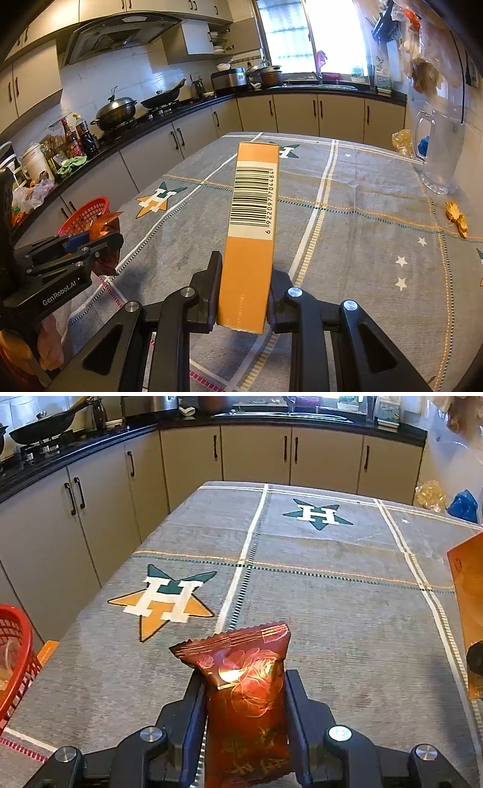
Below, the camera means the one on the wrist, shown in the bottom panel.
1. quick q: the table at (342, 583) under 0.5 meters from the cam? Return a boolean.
True
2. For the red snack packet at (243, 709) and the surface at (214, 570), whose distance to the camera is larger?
surface at (214, 570)
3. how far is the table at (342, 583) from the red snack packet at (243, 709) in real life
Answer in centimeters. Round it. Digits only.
22
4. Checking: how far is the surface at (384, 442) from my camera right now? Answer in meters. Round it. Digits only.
1.20
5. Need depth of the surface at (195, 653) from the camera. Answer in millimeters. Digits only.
111
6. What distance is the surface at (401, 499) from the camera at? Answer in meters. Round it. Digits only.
1.34
